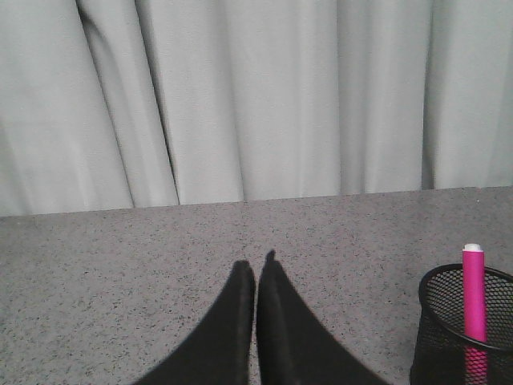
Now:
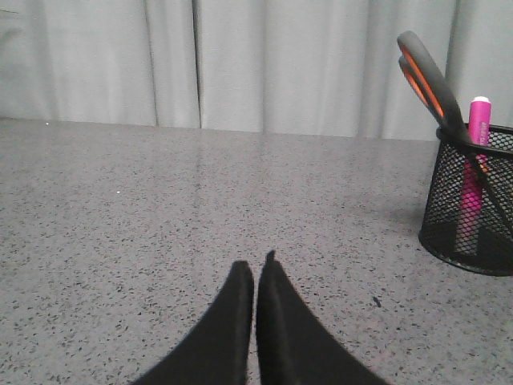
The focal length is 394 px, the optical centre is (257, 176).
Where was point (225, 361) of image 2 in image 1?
on the gripper
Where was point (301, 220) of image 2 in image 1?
hidden
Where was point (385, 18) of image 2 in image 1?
[357, 77]
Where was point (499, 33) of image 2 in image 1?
[476, 82]
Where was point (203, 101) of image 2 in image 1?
[179, 178]
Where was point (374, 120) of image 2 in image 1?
[356, 175]
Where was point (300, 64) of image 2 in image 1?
[274, 129]
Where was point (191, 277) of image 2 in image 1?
out of view
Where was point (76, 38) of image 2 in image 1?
[35, 131]
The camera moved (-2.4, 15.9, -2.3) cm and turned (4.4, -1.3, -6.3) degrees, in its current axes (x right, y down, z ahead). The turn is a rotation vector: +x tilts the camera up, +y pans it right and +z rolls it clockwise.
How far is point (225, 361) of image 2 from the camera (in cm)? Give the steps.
Match in image 1: it moves with the camera, so can't triangulate
Estimated depth ≈ 6.6 cm
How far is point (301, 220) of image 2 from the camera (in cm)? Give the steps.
Match in image 1: hidden, so can't triangulate
Estimated depth ≈ 36.5 cm
